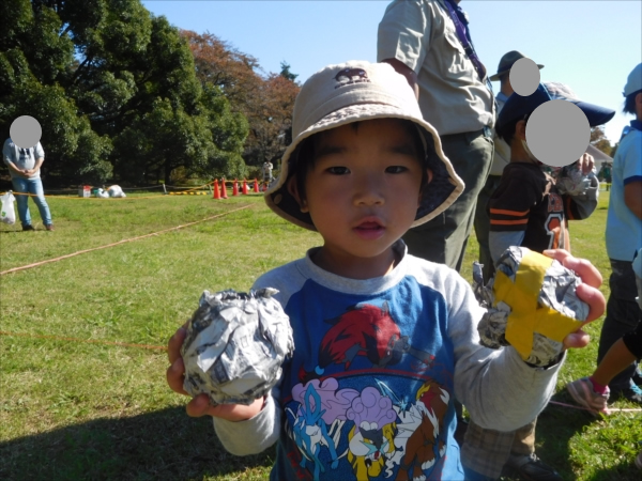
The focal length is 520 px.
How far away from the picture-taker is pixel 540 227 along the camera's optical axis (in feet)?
7.46

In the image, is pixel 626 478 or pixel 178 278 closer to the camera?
pixel 626 478

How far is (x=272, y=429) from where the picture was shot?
1.12m

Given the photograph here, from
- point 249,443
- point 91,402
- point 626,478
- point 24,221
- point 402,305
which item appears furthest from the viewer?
point 24,221

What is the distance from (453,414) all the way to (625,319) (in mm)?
1971

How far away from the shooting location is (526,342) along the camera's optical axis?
97cm

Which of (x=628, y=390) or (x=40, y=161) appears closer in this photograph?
(x=628, y=390)

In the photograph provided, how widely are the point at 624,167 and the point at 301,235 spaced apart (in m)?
6.33

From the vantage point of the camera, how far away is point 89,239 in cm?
793

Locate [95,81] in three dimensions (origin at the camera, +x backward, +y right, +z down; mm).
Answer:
(-20234, -8750, -6173)

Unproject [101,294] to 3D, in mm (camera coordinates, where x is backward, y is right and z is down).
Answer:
(-4527, -1911, 470)

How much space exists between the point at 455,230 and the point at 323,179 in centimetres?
119

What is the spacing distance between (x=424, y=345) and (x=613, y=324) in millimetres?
2131

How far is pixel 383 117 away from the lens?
3.94 ft

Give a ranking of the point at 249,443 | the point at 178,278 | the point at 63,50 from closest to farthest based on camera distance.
the point at 249,443, the point at 178,278, the point at 63,50

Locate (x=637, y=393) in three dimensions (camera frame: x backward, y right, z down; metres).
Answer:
(-2.87, 1.74, 0.85)

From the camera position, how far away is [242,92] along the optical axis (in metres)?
31.9

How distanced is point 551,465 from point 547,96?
1.58 meters

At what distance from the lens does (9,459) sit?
7.09ft

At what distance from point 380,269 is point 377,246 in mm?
173

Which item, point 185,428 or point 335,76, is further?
point 185,428

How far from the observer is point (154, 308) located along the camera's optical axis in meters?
4.12

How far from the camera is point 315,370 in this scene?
123cm
